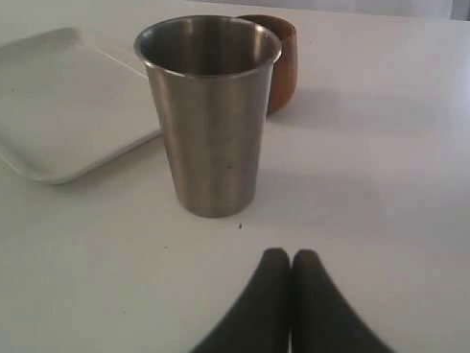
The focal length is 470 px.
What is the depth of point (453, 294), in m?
0.30
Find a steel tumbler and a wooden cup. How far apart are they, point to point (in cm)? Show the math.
Steel tumbler: at (211, 120), depth ≈ 27.8 cm
Wooden cup: at (285, 72), depth ≈ 43.8 cm
Gap in the image plane ≈ 7.6 cm
Depth gap = 43.8 − 27.8 = 16.0 cm
Straight-line distance = √(gap in the image plane² + depth gap²) = √(7.6² + 16.0²) = 17.7 cm
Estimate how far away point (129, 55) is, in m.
0.54
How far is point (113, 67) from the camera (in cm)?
52.7
